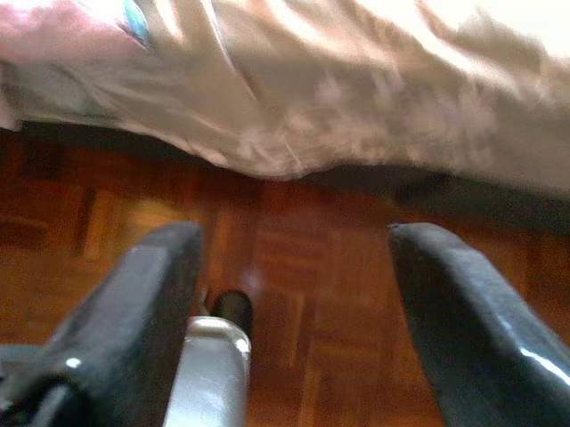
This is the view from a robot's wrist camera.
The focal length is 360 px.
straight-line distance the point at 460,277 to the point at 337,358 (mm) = 661
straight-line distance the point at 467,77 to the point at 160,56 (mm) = 250
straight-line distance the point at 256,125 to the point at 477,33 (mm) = 208
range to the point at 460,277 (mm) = 67
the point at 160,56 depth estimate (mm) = 286
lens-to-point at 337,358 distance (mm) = 667
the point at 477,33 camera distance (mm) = 263
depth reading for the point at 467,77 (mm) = 290
